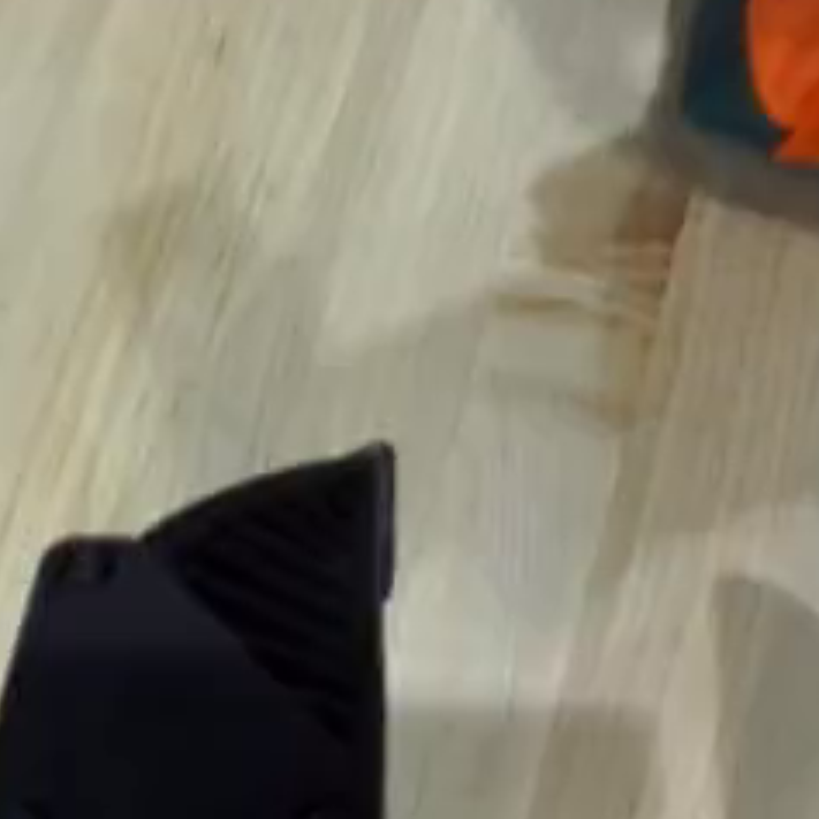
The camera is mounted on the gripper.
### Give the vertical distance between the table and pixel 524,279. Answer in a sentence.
Its height is 0 millimeters.

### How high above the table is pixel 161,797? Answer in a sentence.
It's 230 millimeters up.

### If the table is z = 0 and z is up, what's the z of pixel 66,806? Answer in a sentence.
It's 230 millimeters up.

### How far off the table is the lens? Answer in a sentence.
It's 334 millimeters up.

